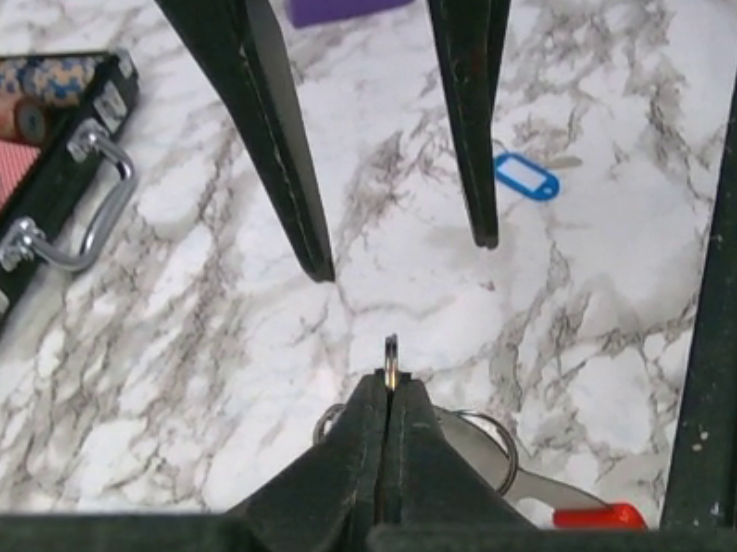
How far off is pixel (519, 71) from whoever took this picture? Looks like 20.7in.
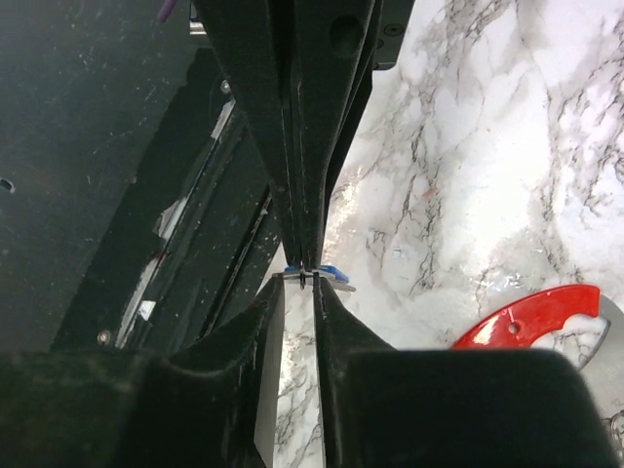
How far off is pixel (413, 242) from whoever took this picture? Looks like 11.0in.
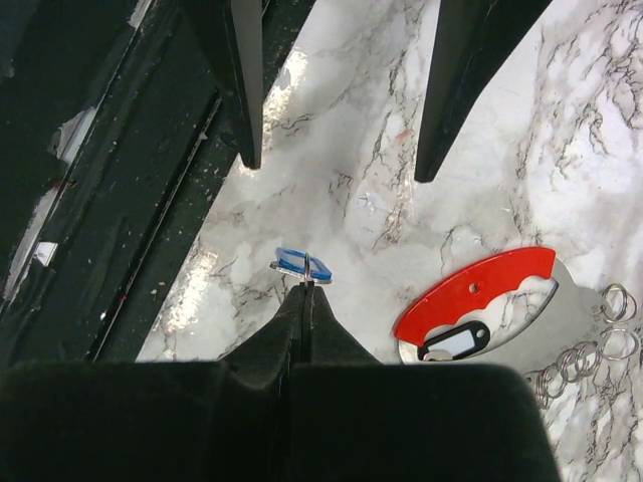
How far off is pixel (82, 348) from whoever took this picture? Looks like 10.1in.
